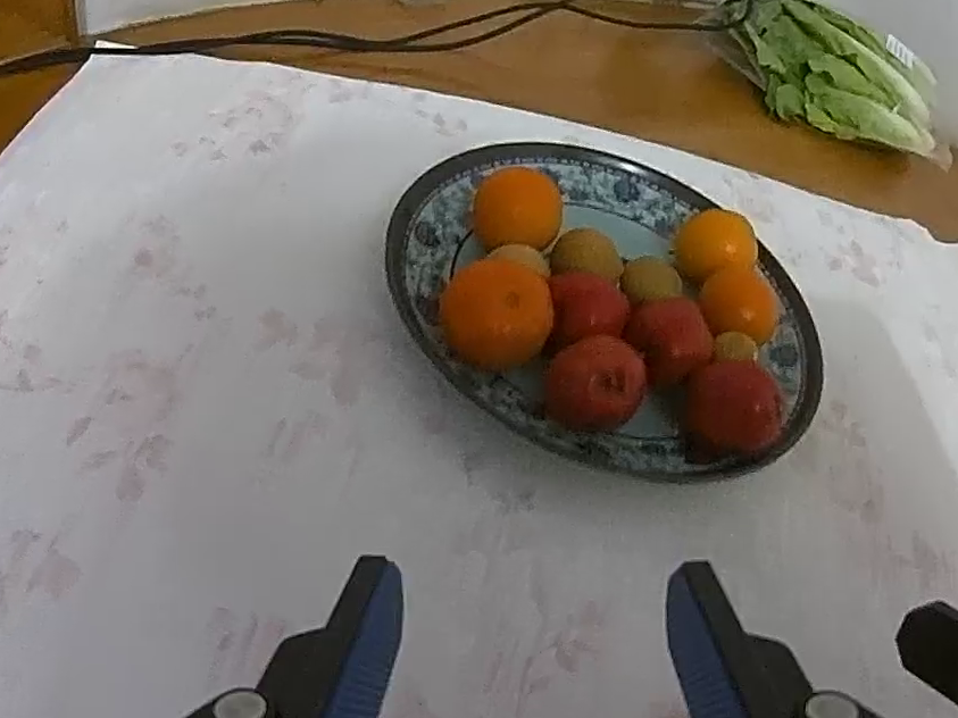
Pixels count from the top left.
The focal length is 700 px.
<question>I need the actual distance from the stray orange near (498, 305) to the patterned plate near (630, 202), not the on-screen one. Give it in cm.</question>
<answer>13.2 centimetres</answer>
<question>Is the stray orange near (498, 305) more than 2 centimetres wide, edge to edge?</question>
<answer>Yes</answer>
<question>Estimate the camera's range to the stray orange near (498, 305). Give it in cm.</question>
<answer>21.2 centimetres</answer>
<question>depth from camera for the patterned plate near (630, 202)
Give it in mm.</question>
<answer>313 millimetres</answer>
